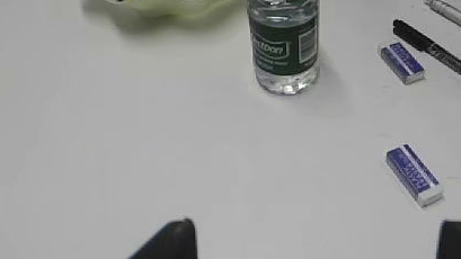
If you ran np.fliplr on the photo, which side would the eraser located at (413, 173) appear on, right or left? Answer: left
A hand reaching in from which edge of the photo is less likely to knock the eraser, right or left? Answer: left
